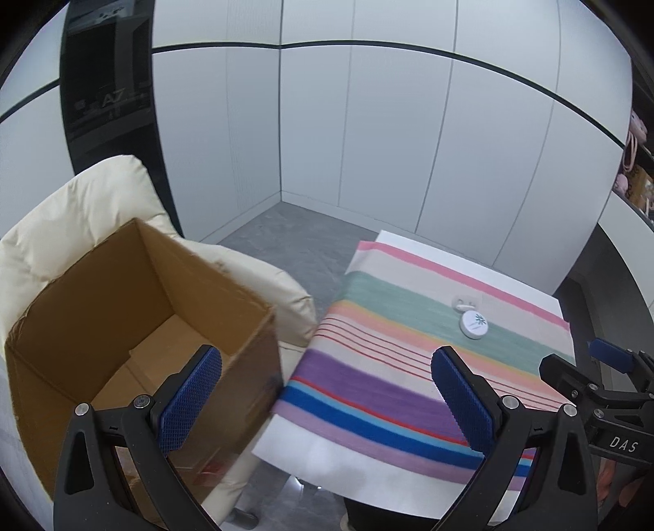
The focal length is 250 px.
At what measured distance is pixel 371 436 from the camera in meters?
0.267

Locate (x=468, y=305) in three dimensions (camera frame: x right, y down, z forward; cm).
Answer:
(27.0, 5.5, 41.7)

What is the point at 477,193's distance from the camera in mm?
954

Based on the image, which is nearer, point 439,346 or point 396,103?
point 439,346

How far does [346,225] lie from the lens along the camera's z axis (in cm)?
143.2

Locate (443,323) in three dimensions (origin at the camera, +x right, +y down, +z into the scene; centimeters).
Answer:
(20.8, 8.4, 40.1)

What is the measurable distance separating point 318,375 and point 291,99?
1370 millimetres

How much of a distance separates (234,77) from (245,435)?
1298 millimetres

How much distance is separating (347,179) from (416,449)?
4.175 ft

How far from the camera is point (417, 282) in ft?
1.542

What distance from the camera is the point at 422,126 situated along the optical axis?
90.4cm

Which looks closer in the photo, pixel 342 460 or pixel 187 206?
pixel 342 460

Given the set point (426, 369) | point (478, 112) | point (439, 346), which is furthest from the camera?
point (478, 112)

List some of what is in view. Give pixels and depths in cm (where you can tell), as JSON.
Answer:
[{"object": "dark glass column", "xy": [106, 82]}, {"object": "tin", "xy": [473, 324], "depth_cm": 38.0}, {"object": "cream padded chair", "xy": [82, 213]}, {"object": "open cardboard box", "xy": [135, 327], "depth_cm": 33.5}]

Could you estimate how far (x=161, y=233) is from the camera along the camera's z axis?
25.4 centimetres

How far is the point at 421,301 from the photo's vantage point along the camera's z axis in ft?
1.432

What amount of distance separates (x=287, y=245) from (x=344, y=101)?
800 millimetres

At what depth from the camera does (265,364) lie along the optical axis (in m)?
0.226
